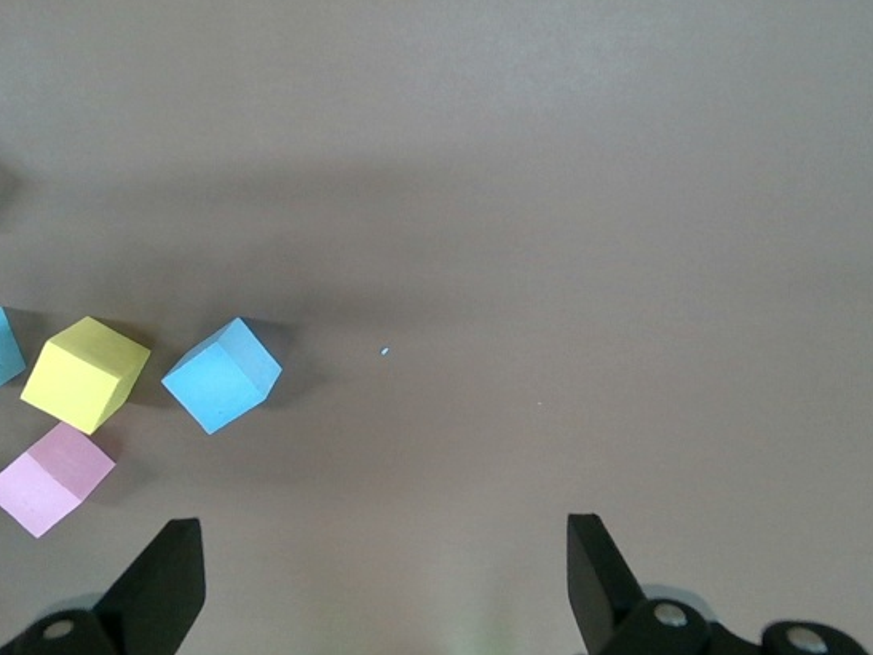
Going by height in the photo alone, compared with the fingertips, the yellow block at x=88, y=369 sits higher.
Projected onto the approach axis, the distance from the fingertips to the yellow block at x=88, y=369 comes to 0.322m.
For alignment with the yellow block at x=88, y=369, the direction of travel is left.
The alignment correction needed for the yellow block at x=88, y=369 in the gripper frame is 0.253m left and 0.032m down.
